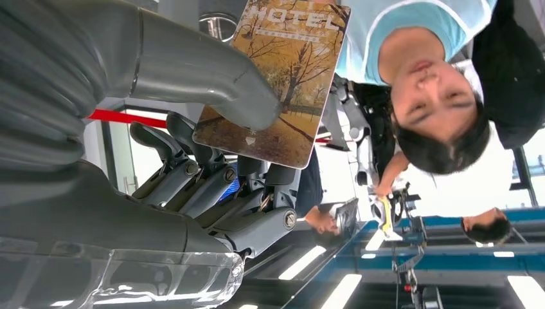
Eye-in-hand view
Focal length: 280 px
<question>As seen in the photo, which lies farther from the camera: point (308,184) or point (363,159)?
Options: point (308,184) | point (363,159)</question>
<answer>point (308,184)</answer>
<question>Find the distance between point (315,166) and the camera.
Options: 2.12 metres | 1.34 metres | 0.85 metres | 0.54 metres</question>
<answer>2.12 metres</answer>
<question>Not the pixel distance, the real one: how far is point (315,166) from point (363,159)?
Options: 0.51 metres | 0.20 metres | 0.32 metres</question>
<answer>0.51 metres</answer>
